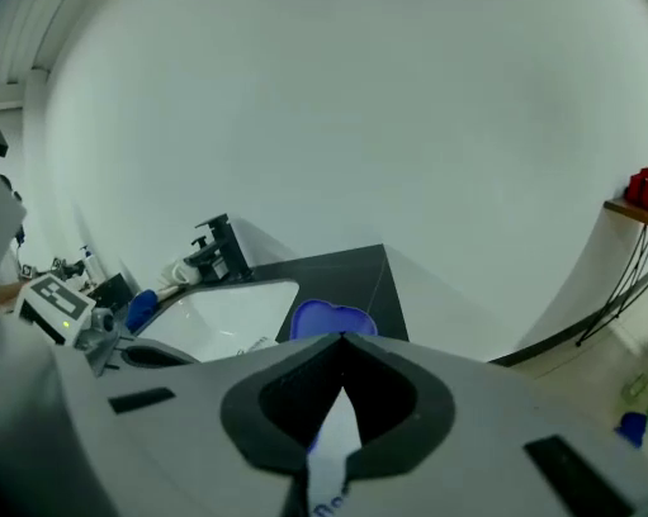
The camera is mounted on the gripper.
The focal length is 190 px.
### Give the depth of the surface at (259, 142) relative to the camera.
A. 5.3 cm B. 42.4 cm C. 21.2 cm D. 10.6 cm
B

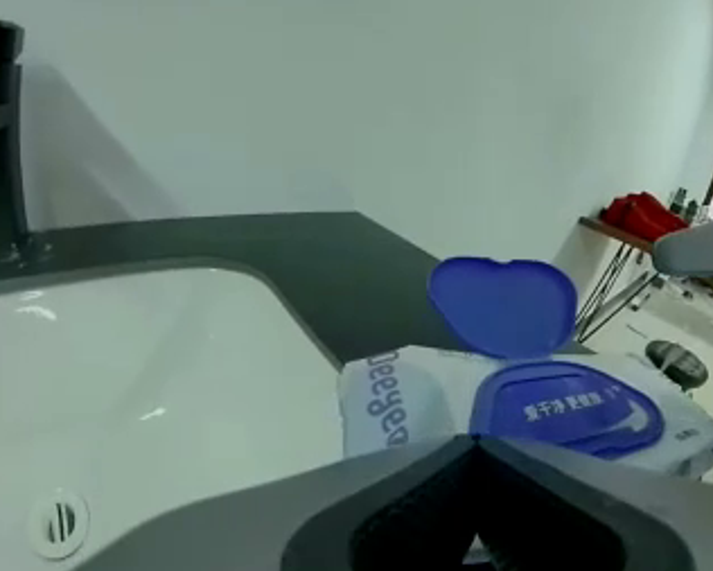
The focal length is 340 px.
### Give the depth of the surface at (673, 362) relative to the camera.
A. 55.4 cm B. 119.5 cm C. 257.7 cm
B

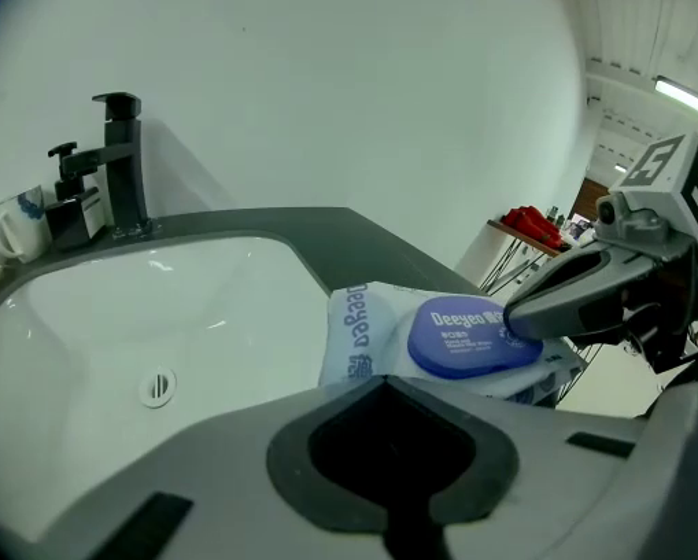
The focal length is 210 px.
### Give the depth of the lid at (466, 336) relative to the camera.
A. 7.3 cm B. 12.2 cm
B

